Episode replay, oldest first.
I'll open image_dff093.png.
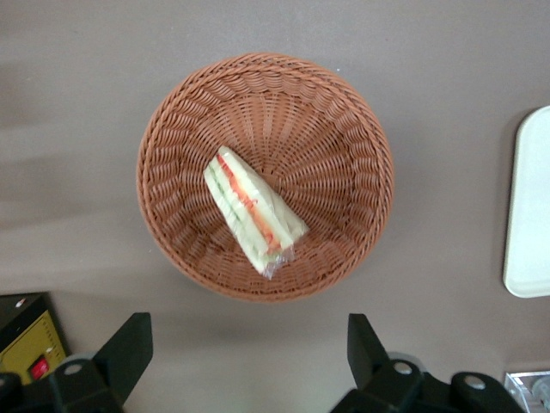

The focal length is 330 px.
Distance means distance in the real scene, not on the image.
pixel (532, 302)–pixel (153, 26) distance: 63.1cm
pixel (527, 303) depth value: 49.1cm
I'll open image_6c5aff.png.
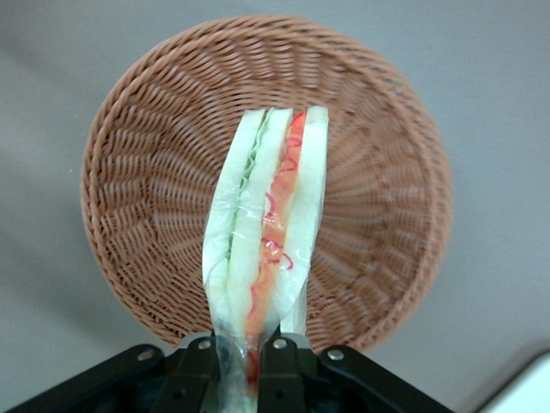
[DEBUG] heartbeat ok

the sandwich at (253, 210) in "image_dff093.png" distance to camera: 34.6cm
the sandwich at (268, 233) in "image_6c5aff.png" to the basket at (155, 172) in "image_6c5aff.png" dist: 19.9cm
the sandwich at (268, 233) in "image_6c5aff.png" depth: 14.4cm
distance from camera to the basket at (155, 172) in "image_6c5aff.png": 30.5cm
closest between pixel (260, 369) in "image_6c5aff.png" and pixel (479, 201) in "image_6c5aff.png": pixel (260, 369) in "image_6c5aff.png"
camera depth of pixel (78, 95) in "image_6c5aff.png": 30.4cm
